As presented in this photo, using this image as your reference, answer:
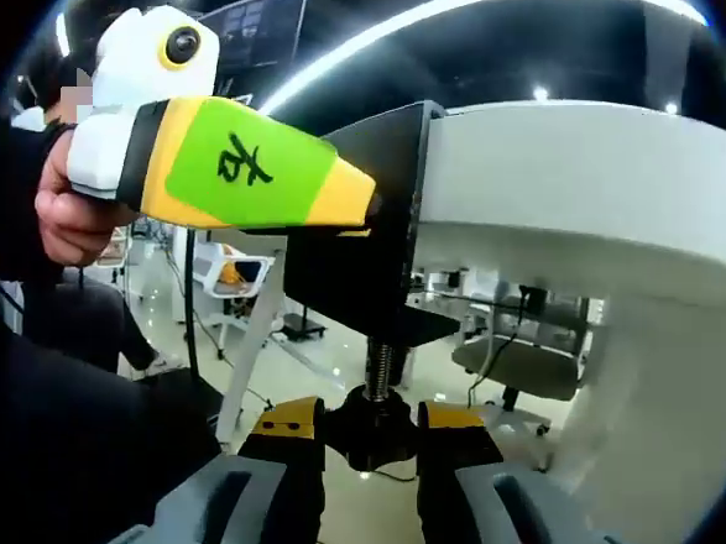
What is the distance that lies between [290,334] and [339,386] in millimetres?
779

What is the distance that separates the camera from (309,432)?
76 mm

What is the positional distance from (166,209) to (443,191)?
0.05 meters

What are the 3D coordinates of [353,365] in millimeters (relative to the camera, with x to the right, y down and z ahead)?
(-67, 601, 1607)

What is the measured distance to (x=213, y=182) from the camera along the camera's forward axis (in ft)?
0.12

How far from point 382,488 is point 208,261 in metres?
1.38

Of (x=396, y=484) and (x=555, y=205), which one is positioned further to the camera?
(x=396, y=484)

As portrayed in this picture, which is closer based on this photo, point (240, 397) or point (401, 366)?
point (240, 397)

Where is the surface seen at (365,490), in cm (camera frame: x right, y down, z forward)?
(-0.3, 68.6, 60.8)

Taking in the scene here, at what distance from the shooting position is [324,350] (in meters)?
1.78

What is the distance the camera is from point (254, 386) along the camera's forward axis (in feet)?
3.75

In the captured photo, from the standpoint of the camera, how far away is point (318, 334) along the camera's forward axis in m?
2.10

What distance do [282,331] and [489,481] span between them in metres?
2.09

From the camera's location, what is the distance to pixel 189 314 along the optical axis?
0.81 meters

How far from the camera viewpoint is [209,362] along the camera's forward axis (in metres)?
1.23

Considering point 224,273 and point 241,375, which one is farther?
point 224,273

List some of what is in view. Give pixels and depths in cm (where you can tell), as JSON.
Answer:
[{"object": "threaded screw", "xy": [379, 362], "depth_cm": 8.3}, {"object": "desk", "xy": [588, 199]}, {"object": "clamp", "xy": [365, 261], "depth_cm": 5.8}, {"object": "black knob", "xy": [372, 432], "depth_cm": 7.9}]

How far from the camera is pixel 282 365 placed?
4.749ft
